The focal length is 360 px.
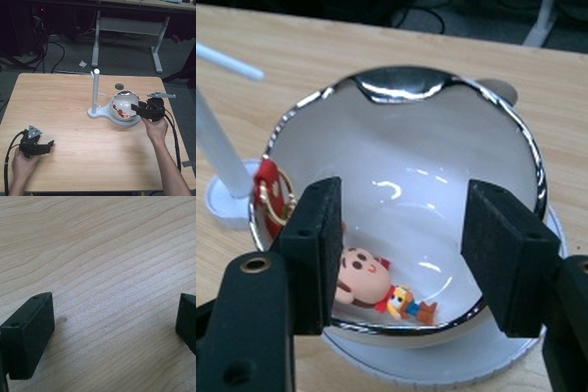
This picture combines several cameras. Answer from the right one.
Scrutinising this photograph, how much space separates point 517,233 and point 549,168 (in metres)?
0.21

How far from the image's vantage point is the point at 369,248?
20.2cm

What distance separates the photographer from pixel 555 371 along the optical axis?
7.1cm

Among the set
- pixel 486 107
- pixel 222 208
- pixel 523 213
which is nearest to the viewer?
pixel 523 213

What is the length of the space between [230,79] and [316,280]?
0.37m

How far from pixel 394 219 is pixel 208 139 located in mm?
127

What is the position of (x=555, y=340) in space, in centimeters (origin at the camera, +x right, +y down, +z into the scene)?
(3.4, 3.0, 7.4)

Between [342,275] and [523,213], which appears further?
[342,275]

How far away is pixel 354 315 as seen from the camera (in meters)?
0.16

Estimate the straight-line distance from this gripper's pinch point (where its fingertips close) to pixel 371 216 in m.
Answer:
0.10

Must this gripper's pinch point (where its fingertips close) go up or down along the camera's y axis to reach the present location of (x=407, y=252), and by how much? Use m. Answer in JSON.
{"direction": "down", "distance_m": 0.024}

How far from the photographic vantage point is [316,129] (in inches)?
7.24

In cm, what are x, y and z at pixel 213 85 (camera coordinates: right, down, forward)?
(-19.6, -12.1, 37.8)

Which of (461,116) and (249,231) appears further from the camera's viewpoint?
(249,231)

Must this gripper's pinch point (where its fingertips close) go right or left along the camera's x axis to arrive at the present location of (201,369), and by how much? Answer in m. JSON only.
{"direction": "left", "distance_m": 0.030}

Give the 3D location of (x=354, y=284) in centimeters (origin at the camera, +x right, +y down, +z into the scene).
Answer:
(-1.8, 4.2, 16.8)

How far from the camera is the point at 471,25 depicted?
1519 mm

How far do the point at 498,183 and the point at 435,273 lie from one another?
6.1 centimetres

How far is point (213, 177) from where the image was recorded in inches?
11.62

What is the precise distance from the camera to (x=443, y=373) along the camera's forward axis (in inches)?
7.02

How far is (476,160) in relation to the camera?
194 mm

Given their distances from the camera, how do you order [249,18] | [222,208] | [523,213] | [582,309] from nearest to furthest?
[582,309] → [523,213] → [222,208] → [249,18]

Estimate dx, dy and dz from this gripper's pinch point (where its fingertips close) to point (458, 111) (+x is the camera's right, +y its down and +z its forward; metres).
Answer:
(0.029, -0.050, 0.063)

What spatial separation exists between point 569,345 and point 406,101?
0.360 feet

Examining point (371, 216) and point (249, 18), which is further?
point (249, 18)

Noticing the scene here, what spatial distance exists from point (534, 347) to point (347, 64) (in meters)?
0.31

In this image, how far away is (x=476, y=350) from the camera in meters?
0.18
